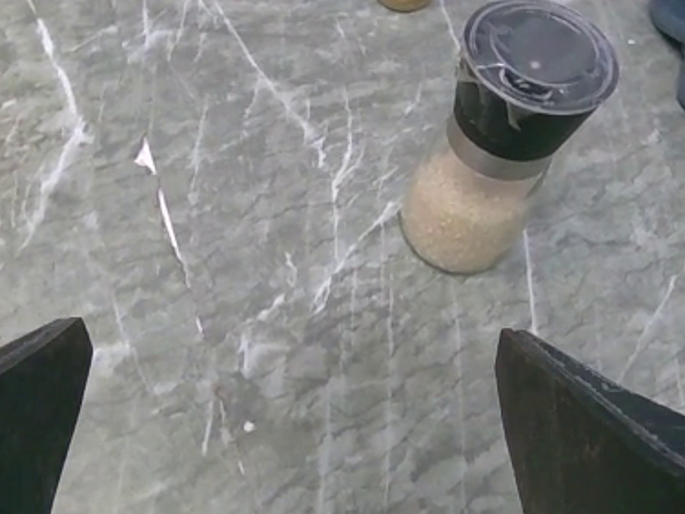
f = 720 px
Operator: depth of point (119, 328)
Report lengths in cm.
Robot: Approximately 33.7 cm.
Operator: How much farther off is point (144, 115) than point (146, 325) in cm?
Robot: 6.3 cm.
Operator: How much distance lies between point (361, 104) and point (250, 28), point to point in cm?
Robot: The distance is about 9.0 cm.
Operator: Quick one: point (534, 177) nearer the lens than point (250, 28)? Write 1 for yes and 0 for no.
Robot: 1
Operator: Work out how far point (144, 115) is from point (255, 154). Report lengths in cm.
Robot: Estimated: 6.8 cm.
Operator: What's the range from the camera to point (255, 154) in cm?
Robot: It's 40.0 cm away.
Operator: Where along the depth axis is point (361, 104), counting from the camera in cm?
Robot: The depth is 42.9 cm.
